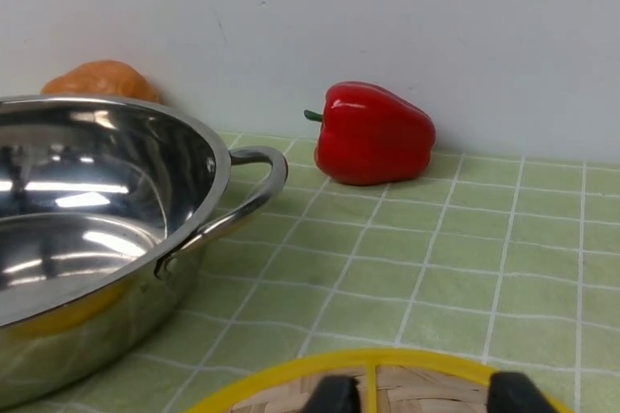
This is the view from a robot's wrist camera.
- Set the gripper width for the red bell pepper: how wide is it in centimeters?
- 8.3 cm, roughly.
